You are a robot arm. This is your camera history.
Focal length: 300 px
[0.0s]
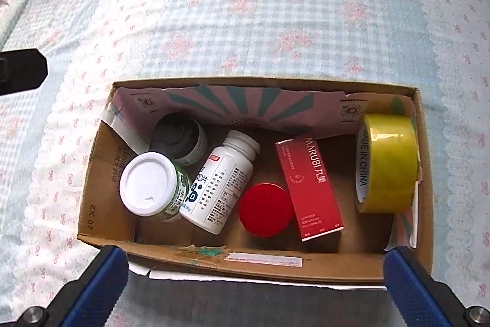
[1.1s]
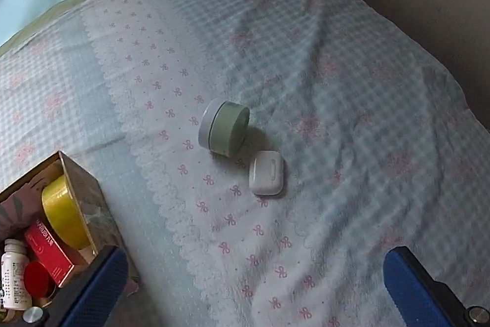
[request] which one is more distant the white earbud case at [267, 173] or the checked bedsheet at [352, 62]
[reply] the checked bedsheet
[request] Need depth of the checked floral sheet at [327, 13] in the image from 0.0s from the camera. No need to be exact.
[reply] around 39 centimeters
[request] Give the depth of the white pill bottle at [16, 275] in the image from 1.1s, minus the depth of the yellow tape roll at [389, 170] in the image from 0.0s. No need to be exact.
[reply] 8 centimeters
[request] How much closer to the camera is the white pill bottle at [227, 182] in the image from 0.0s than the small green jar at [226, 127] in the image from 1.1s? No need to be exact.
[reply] 6 centimeters
